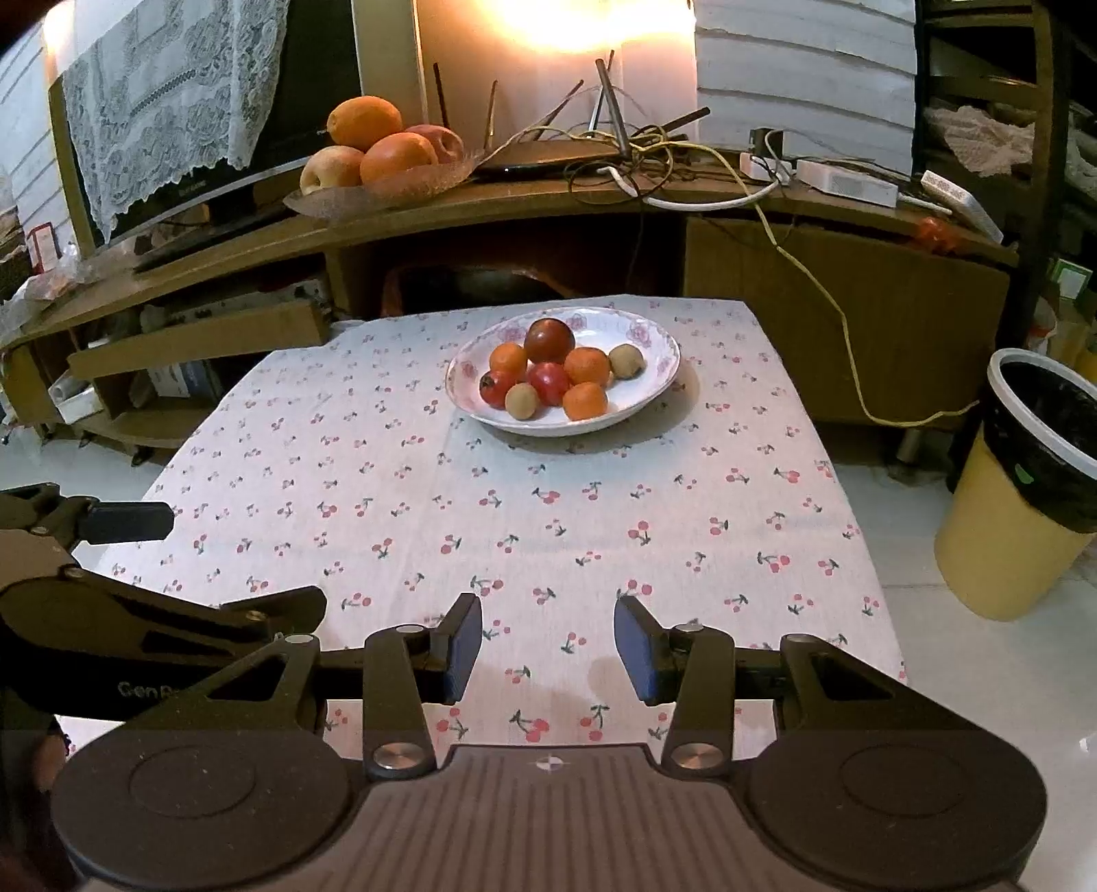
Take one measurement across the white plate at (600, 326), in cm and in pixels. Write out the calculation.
Actual size ≈ 18.0 cm
Opposite edges: (446, 375), (678, 368)
Size in pixels = sqrt((678 - 446)^2 + (375 - 368)^2) = 232 px
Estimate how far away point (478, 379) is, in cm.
41.4
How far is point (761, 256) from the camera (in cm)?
47.4
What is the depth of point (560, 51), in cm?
61.9
